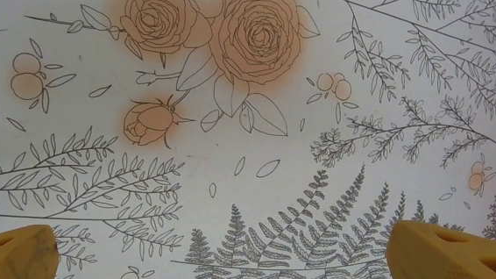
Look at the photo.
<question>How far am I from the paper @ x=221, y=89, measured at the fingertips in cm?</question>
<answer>6.5 cm</answer>
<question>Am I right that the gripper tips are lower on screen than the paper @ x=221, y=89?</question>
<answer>yes</answer>
